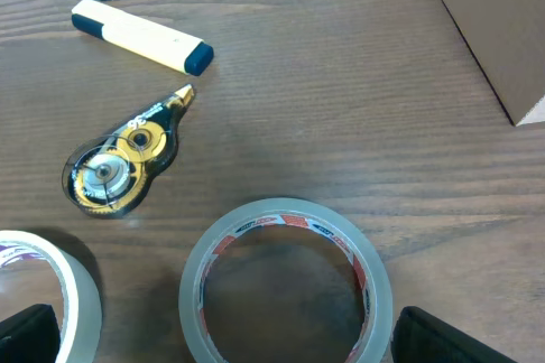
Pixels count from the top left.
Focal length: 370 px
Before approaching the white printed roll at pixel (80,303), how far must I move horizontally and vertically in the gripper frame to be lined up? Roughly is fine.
left: 6cm, down: 4cm
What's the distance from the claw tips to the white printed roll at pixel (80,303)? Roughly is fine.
9cm
